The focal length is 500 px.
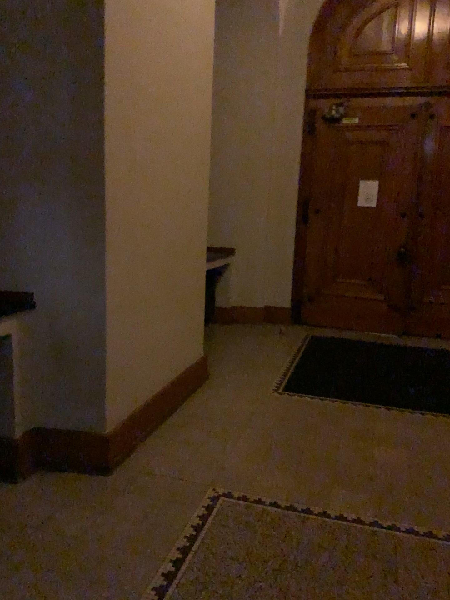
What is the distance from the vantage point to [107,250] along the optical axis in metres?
2.58

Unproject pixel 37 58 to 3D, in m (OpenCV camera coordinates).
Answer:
(-0.90, -1.13, 2.40)

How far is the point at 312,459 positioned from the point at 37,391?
157 centimetres

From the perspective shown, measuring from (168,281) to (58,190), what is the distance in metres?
1.06

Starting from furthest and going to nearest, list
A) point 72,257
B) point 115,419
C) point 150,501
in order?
point 115,419 > point 72,257 > point 150,501

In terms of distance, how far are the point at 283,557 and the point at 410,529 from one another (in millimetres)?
624

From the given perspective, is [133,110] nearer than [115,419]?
Yes

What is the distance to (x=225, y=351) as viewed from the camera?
4898mm

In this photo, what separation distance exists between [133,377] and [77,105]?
1505 millimetres

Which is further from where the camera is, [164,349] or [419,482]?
[164,349]

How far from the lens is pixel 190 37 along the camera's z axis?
3.38 meters

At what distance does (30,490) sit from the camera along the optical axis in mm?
2449

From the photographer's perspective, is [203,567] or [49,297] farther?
[49,297]

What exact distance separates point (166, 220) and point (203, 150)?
95cm

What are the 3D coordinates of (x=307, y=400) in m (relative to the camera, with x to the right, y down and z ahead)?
(0.63, 0.81, 3.76)

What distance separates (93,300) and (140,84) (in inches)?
46.9

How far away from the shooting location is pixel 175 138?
3.27m

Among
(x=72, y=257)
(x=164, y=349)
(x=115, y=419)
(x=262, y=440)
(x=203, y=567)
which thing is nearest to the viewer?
(x=203, y=567)

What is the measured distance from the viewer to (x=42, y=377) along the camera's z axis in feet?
8.67

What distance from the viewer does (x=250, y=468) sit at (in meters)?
2.72

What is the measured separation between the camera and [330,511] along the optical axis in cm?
236

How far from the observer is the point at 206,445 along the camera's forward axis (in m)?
2.99

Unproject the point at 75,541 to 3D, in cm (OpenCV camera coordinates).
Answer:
(-62, 104, 208)
